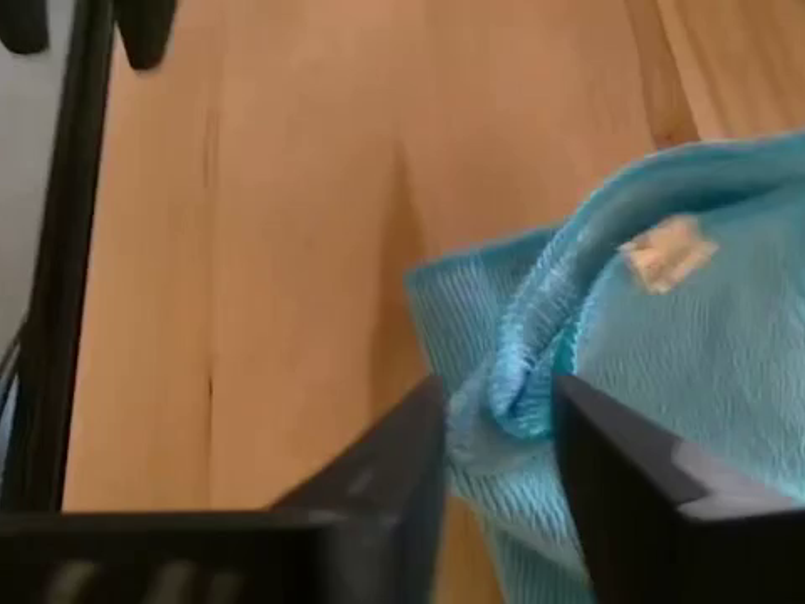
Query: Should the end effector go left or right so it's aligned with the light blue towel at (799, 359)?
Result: right
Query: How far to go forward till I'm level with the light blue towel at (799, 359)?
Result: 46 millimetres
